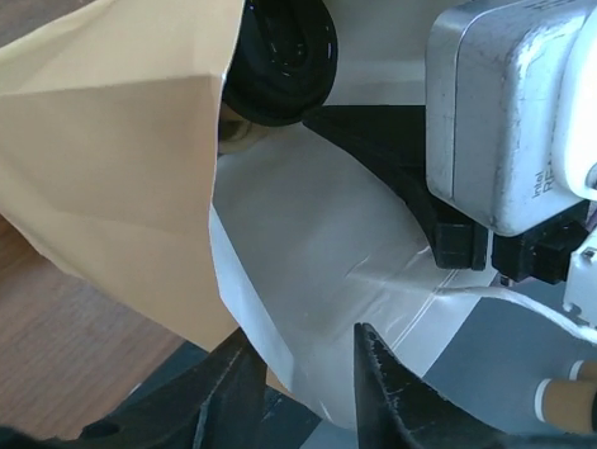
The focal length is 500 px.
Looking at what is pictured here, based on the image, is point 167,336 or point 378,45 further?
point 167,336

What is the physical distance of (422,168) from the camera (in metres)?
0.196

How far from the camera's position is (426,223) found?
0.613ft

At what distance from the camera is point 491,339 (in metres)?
0.607

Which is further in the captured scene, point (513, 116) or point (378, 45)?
point (378, 45)

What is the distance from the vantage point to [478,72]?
0.277ft

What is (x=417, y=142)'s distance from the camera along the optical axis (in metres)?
0.212

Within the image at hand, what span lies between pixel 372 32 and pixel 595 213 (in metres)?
0.231

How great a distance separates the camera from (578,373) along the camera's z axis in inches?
27.86

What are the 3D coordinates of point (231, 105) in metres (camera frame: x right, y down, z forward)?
(-0.037, -0.067, 0.285)

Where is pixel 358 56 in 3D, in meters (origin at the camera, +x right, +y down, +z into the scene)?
(0.038, -0.106, 0.315)

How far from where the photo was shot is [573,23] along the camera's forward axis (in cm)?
7.9

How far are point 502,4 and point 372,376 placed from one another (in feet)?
0.247

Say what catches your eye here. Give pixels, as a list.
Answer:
- paper bag (88, 152)

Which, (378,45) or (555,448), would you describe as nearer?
(555,448)

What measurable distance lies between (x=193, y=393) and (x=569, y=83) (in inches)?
3.35

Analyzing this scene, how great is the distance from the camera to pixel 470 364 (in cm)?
58.2
